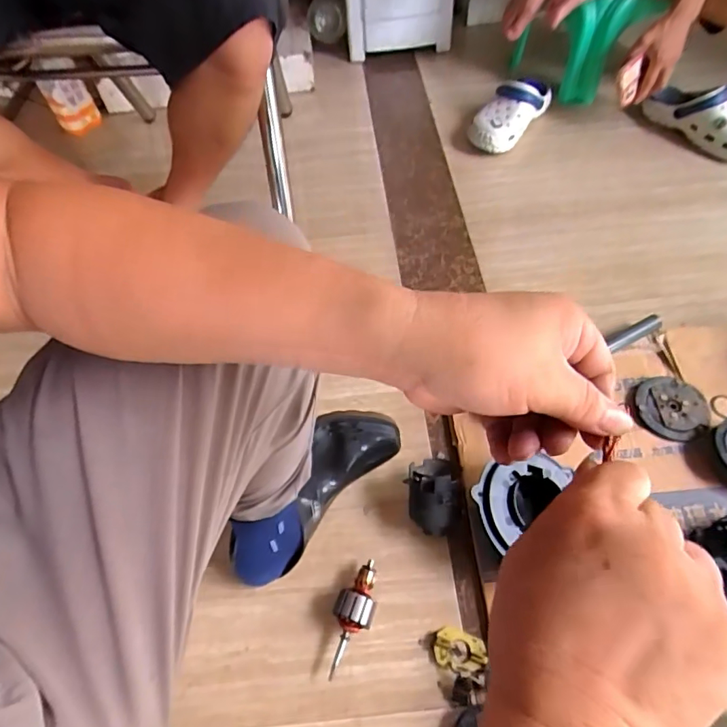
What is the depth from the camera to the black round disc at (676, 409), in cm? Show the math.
Opposite edges: (634, 410), (710, 410)
Real size across the view ≈ 11.3 cm
Size in the image = 710 - 634 = 76 px
Focal length ≈ 500 px
Depth = focal length × real size / size in the image = 500 × 11.3 / 76 = 74.3 cm
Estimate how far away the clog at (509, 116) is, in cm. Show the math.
Opposite edges: (538, 80), (476, 148)
Real size across the view ≈ 22.0 cm
Size in the image = √((538 - 476)² + (148 - 80)²) = 92 px
Depth = focal length × real size / size in the image = 500 × 22.0 / 92 = 119.6 cm
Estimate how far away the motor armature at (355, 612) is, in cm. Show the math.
Opposite edges: (367, 561), (332, 678)
Real size across the view ≈ 14.9 cm
Size in the image = √((367 - 332)² + (678 - 561)²) = 122 px
Depth = focal length × real size / size in the image = 500 × 14.9 / 122 = 61.1 cm
